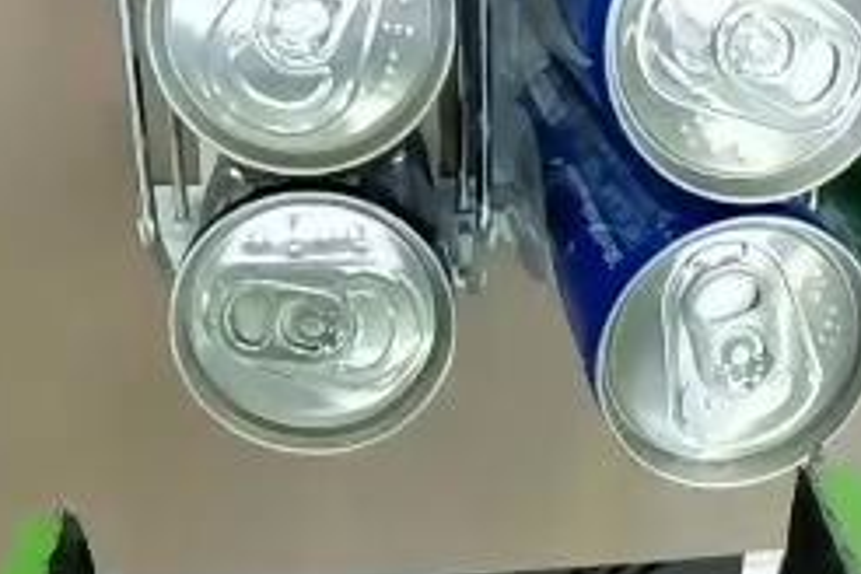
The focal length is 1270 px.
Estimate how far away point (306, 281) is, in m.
0.22
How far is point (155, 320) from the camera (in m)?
0.36
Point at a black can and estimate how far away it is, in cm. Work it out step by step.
Location: (306, 5)
Edges: (145, 21), (449, 21)
Span in pixels = 449 − 145 = 304 px
Actual span ≈ 5.1 cm
Distance from the camera = focal length × actual span / span in pixels = 1270 × 5.1 / 304 = 21.3 cm
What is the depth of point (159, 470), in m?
0.38
